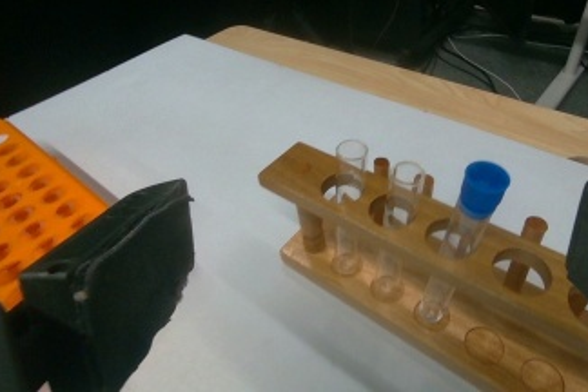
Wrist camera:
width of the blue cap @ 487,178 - 1.4 cm
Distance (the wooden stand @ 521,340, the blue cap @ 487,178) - 11.5 cm
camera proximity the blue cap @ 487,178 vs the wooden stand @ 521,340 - The blue cap
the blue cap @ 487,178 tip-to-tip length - 2.0 cm
